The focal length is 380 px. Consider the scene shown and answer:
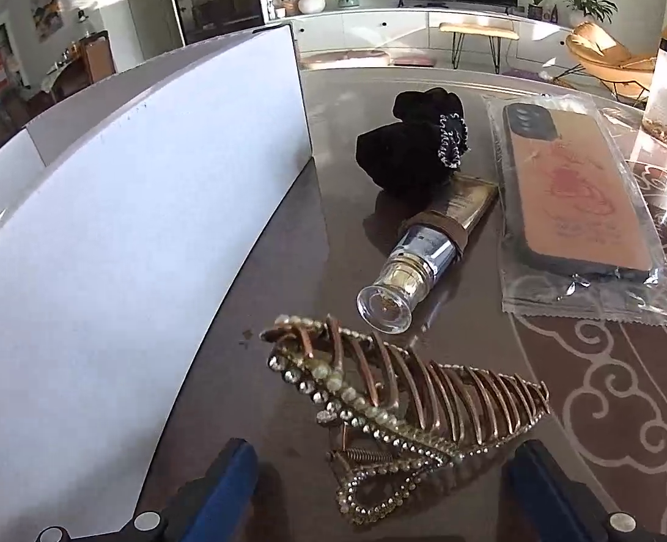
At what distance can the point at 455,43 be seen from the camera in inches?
84.43

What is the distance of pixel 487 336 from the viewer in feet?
0.458

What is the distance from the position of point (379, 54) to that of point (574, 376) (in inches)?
108.47

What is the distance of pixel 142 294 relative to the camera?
0.401 feet

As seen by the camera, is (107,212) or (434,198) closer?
(107,212)

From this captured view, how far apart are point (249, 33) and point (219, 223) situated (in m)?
0.120

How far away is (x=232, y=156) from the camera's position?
0.168 meters

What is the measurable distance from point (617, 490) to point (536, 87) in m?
0.438

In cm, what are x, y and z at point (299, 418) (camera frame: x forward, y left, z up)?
(12.8, 1.3, -5.2)

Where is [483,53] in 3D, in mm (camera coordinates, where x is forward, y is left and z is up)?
(2125, -935, 1544)

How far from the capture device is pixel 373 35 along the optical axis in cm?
234.4

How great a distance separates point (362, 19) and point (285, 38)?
2697 millimetres

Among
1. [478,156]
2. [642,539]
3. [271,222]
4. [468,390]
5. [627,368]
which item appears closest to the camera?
[642,539]

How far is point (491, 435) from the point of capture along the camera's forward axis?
0.310 feet

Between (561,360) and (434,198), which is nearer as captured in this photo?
(561,360)

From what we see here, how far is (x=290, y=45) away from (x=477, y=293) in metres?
0.183

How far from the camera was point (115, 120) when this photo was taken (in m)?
0.099

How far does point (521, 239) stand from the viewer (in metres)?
0.165

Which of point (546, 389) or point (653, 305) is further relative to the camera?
point (653, 305)

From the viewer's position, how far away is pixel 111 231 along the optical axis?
0.105 meters

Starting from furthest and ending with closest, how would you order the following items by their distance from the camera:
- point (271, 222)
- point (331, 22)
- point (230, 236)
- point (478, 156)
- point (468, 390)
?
point (331, 22) > point (478, 156) > point (271, 222) > point (230, 236) > point (468, 390)

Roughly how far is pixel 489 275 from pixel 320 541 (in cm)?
13.2

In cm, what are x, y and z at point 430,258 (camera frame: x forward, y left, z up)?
(14.4, -3.7, 0.6)
